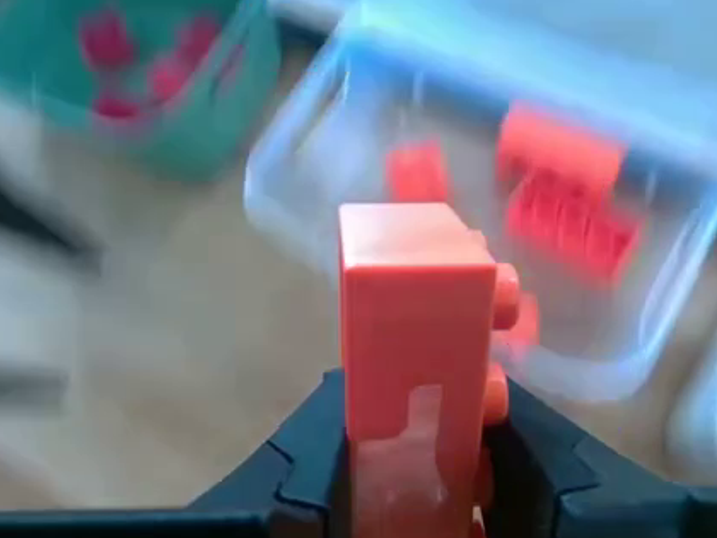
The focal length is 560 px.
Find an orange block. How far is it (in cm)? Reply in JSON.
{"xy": [425, 286], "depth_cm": 6.8}
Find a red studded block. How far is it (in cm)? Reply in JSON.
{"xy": [415, 161], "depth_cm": 31.5}
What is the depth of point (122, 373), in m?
0.337
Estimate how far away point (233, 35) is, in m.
0.308
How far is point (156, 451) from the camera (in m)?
0.318
